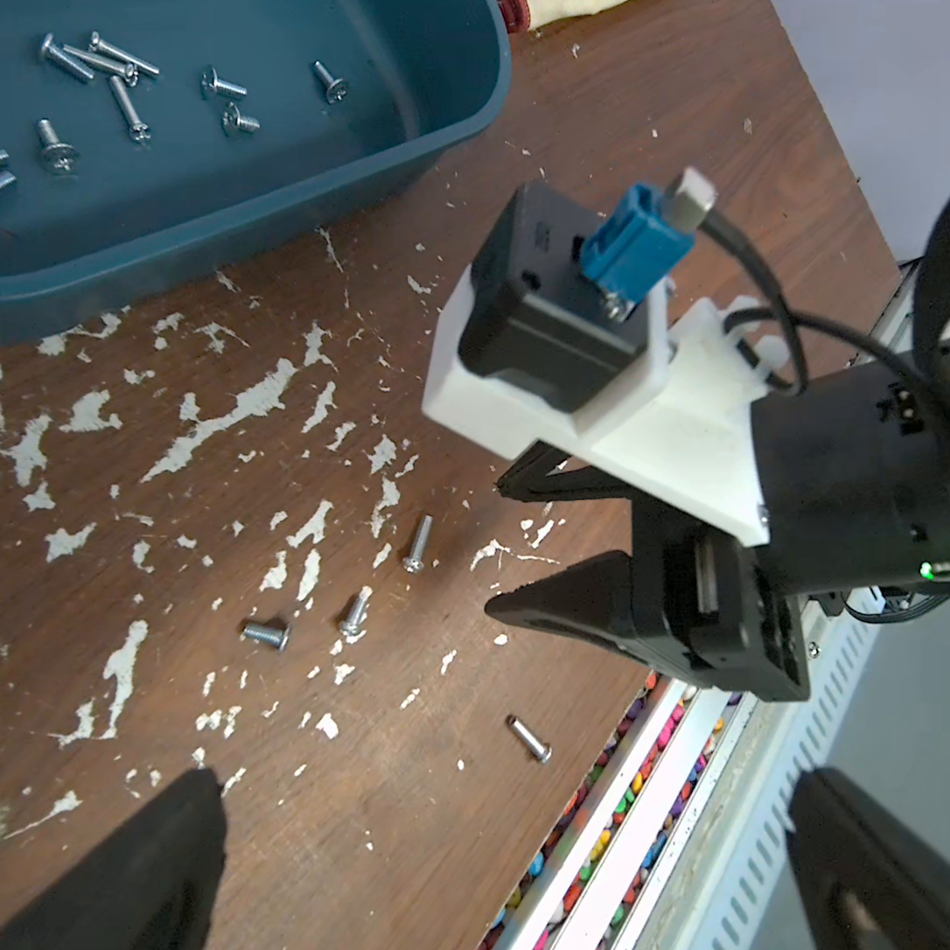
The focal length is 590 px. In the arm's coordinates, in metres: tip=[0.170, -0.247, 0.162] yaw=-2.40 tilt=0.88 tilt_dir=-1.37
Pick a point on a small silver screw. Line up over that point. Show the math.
Small silver screw: at (135, 124)
Going straight down, the gripper lands at: (286, 705)
Gap right in the image ~ -0.074 m
Gap up in the image ~ 0.195 m
Image right, in the arm's axes = (cos(yaw), sin(yaw)) = (cos(-2.40), sin(-2.40)) = (-0.737, -0.675)
Image up, in the arm's axes = (-sin(yaw), cos(yaw)) = (0.675, -0.737)
Move = gap right * image right + gap up * image up = -0.074 * (-0.737, -0.675) + 0.195 * (0.675, -0.737) = (0.186, -0.094) m
New position = tip + move = (0.170, -0.247) + (0.186, -0.094) = (0.356, -0.341) m
Length of the move = sqrt(0.186**2 + (-0.094)**2) = 0.208 m
Already lined up (within 0.02 m)? 0.208 >= 0.02, so no
